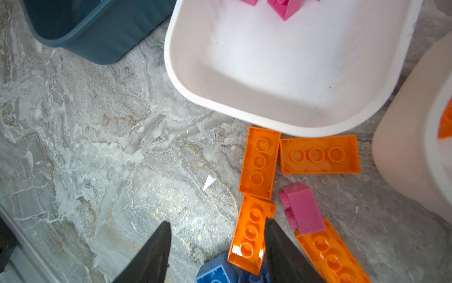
Q1. Were the pink lego located at 302,211 dragged directly away from the gripper, would it drift right or left in this view?
(A) right
(B) left
A1. (A) right

Q2. Does nudging the blue lego located at 215,271 toward the right edge of the picture mean closing in on the pink lego located at 302,211 sideways?
(A) yes
(B) no
A2. (A) yes

